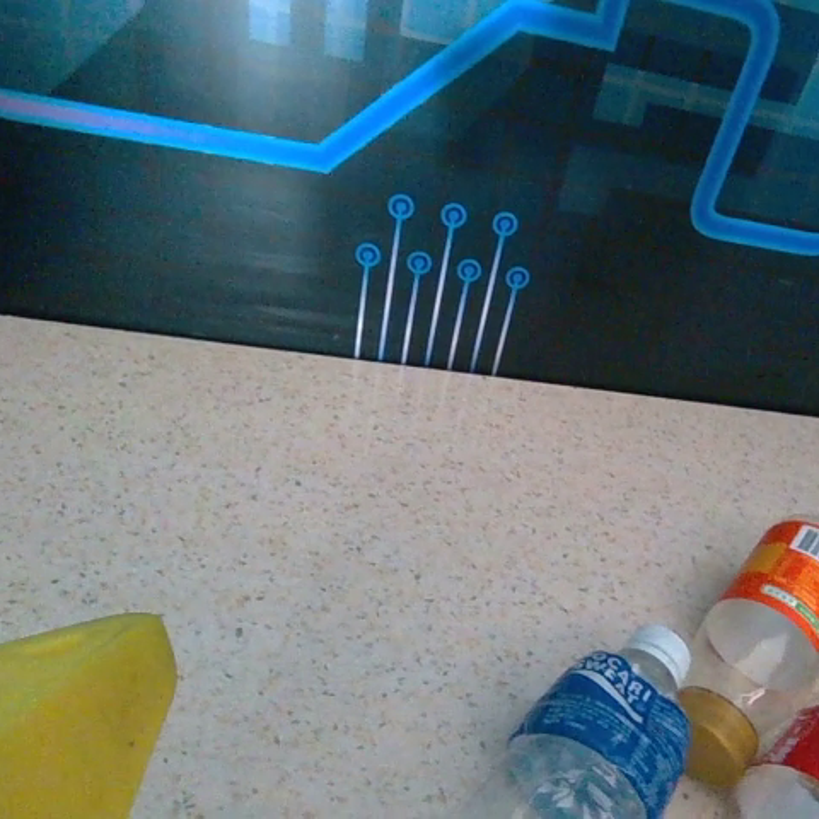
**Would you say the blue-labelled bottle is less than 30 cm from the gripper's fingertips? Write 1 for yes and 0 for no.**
1

